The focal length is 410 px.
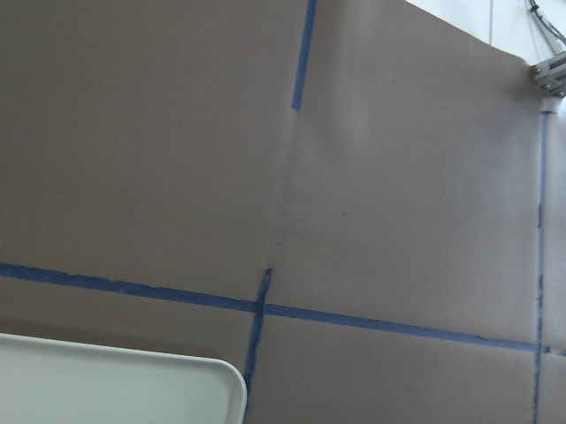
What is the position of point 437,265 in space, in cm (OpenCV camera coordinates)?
(18.2, 6.0, 48.6)

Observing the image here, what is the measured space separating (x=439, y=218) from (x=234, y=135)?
268 millimetres

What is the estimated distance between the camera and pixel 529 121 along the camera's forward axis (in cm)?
59.2

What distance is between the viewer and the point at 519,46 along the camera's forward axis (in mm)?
679

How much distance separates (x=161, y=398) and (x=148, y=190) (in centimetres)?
17.6

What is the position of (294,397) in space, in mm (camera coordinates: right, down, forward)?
(11, 174, 392)

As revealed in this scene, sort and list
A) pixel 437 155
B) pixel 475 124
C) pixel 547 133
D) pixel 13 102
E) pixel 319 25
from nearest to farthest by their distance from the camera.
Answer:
pixel 13 102 → pixel 319 25 → pixel 437 155 → pixel 475 124 → pixel 547 133

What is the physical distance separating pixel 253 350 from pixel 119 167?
203 millimetres

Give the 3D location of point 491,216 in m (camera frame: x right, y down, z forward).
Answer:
(0.270, 0.003, 0.534)

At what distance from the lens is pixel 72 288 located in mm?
327

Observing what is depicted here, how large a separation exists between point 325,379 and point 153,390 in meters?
0.164

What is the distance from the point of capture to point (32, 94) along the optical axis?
0.333 metres

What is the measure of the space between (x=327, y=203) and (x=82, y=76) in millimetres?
257

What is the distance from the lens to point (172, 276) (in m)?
0.360

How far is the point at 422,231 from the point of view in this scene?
1.585ft

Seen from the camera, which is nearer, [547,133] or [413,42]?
[413,42]

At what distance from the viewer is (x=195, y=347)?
359 mm

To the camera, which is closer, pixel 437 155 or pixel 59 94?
pixel 59 94

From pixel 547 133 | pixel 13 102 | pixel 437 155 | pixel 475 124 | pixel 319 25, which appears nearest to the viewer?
pixel 13 102

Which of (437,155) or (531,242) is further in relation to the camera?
(531,242)

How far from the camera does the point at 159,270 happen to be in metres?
0.356

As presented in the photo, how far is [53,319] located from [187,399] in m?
0.127

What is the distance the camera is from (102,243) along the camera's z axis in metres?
0.340
